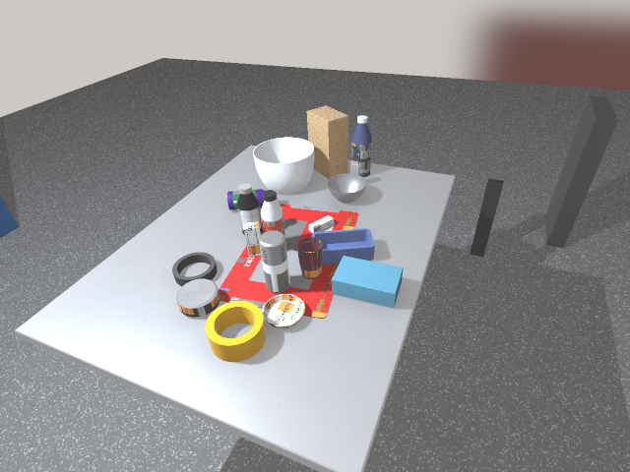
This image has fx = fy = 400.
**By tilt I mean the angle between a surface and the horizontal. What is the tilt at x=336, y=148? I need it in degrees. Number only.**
90

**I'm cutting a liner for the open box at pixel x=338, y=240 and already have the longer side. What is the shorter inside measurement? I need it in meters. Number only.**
0.06

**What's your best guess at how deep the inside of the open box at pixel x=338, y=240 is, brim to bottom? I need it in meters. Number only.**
0.03

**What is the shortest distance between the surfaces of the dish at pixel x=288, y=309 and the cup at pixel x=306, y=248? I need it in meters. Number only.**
0.07

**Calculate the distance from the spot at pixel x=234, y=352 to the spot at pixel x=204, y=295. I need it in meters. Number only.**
0.16

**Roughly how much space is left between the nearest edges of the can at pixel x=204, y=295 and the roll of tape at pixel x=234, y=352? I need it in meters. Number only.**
0.04

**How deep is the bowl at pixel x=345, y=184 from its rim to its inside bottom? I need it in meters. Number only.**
0.05

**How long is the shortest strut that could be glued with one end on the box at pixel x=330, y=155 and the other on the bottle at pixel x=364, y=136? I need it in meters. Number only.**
0.01

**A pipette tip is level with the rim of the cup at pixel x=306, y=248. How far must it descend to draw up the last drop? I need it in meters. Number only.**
0.08

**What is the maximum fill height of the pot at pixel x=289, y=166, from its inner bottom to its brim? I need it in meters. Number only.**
0.11

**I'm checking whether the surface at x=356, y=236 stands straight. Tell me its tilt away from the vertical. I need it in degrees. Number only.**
2

